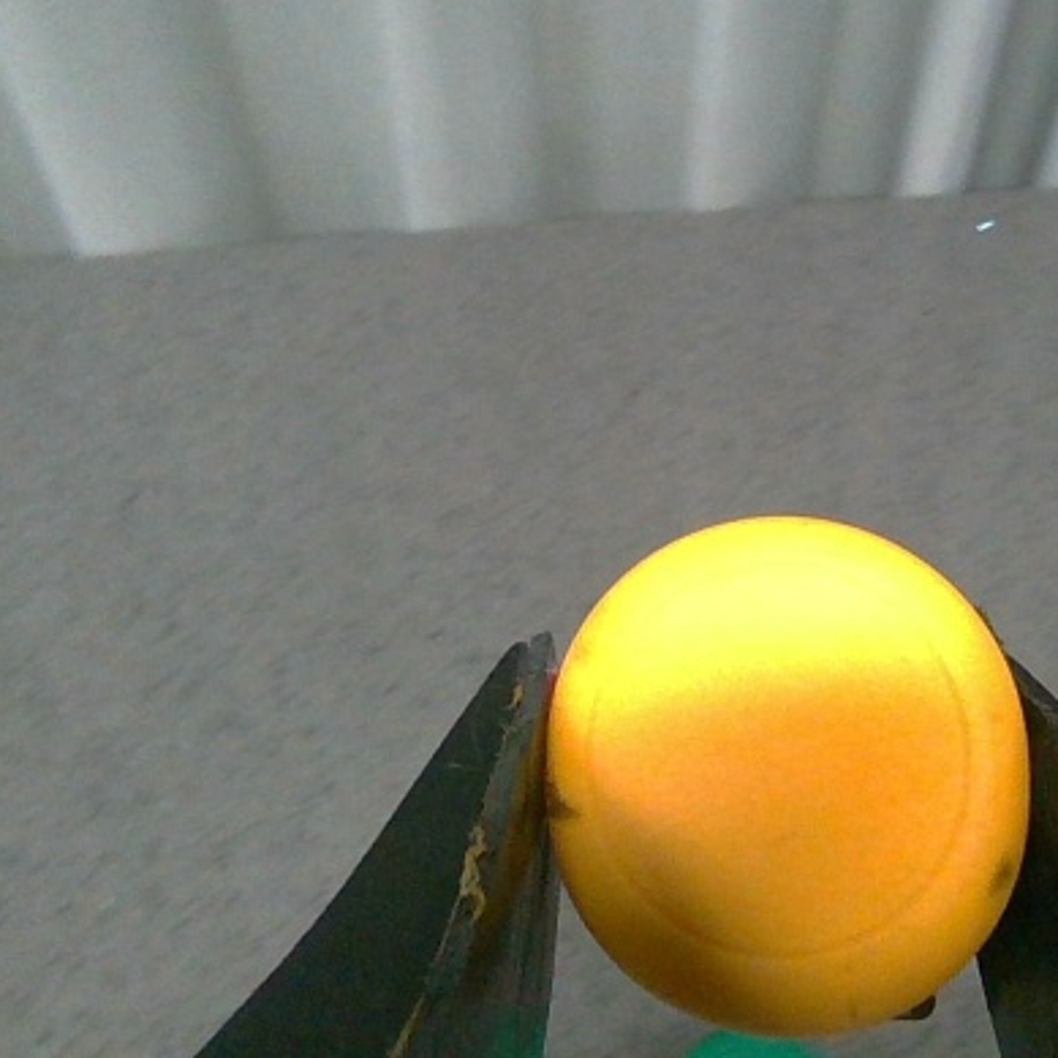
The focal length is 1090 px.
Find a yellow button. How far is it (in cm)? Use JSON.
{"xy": [787, 730], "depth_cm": 8.1}
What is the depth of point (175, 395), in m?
0.45
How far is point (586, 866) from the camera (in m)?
0.08
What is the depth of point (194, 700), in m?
0.35
